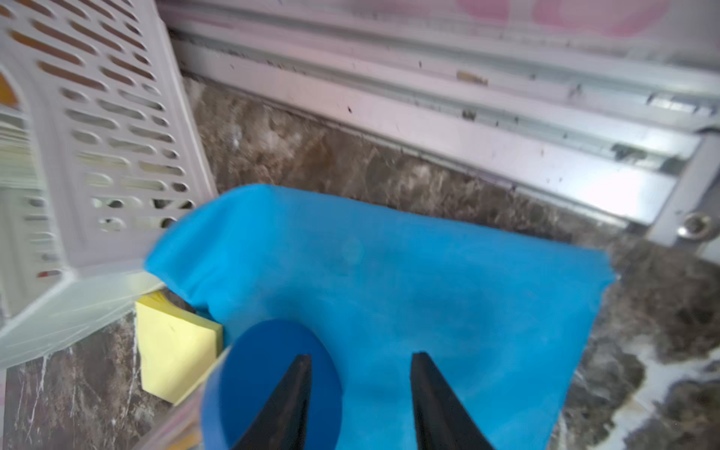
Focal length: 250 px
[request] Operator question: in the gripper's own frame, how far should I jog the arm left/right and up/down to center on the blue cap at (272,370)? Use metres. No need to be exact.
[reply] left by 0.04 m / down by 0.02 m
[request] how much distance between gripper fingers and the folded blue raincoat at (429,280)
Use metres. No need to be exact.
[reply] around 0.05 m
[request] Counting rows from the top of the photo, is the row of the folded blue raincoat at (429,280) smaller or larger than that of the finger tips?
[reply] smaller
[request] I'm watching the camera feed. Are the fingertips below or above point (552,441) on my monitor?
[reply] above
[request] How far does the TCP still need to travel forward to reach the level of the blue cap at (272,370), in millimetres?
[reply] around 16 mm
